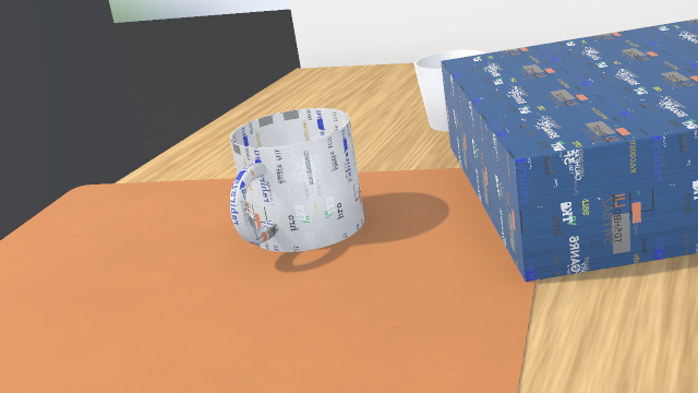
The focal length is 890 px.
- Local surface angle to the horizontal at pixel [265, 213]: 90 degrees
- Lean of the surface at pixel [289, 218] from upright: 0 degrees
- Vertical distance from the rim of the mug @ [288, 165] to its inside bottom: 7 centimeters
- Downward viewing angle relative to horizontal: 21 degrees
